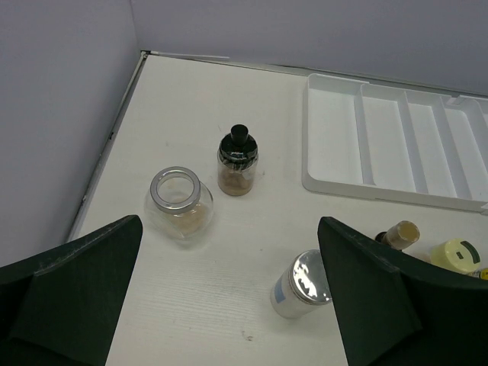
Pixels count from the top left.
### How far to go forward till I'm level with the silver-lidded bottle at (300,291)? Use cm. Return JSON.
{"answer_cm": 3.2}

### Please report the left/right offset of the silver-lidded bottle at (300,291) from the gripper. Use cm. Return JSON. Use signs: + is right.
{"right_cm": 6.8}

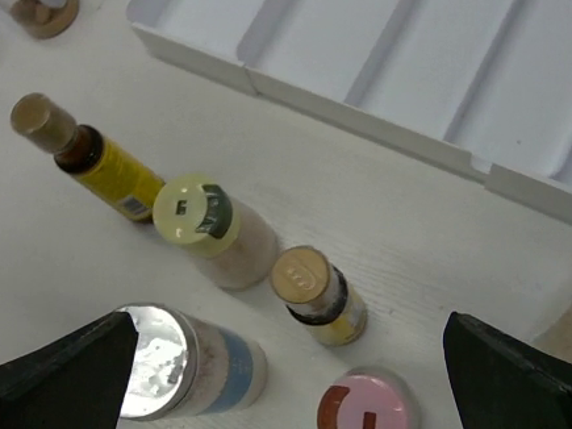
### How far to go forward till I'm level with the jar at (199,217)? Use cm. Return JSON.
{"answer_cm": 13.7}

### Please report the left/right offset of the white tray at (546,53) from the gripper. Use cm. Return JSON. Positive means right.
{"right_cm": 20.1}

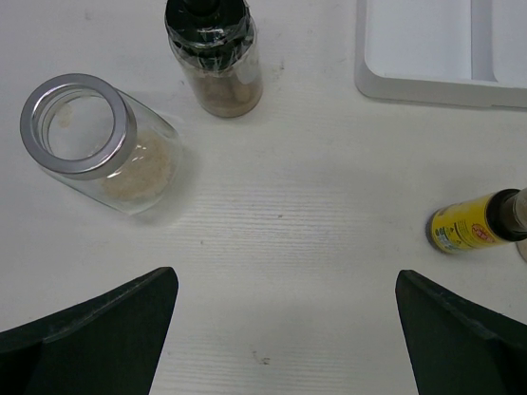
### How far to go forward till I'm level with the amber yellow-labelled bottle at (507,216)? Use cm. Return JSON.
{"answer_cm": 7.6}

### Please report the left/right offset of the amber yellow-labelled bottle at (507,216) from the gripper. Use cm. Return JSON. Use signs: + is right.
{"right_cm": 13.6}

